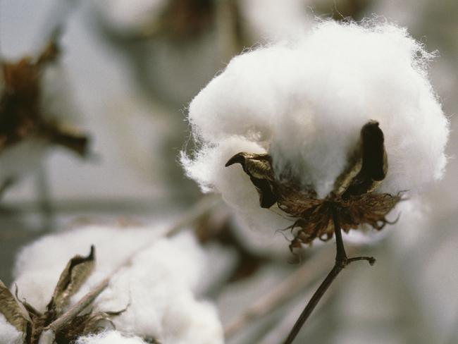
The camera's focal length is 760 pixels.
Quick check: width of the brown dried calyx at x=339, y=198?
Looks like 4.3 cm.
